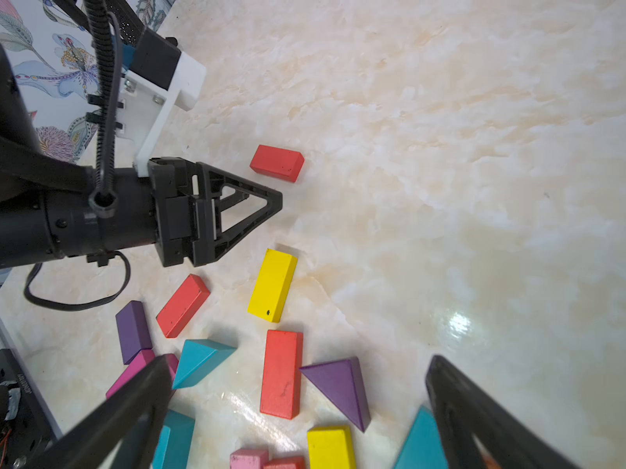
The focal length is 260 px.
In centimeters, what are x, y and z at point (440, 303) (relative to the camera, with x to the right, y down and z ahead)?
(9.7, 4.9, 21.1)

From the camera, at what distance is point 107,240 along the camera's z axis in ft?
0.523

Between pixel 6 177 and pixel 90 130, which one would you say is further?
pixel 90 130

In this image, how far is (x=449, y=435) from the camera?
86 millimetres

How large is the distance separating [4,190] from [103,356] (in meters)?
0.279

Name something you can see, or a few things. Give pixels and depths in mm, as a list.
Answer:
- orange-red brick (283, 374): 219 mm
- purple wedge (340, 385): 189 mm

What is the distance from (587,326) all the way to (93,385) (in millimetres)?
472

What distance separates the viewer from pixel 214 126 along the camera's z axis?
37.9cm

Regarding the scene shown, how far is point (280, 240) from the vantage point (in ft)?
0.914

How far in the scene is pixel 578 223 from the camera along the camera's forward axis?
0.649 feet

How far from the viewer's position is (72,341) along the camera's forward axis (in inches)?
13.56

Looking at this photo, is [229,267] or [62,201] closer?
[62,201]

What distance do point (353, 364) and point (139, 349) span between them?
0.238 m

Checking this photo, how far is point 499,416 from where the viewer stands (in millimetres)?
68

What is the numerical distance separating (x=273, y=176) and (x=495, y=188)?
21.3 cm

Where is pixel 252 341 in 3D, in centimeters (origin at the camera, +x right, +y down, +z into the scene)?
(-6.0, 9.6, 25.5)

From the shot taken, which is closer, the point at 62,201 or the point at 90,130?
the point at 62,201

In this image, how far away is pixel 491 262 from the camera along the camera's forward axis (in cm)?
20.8
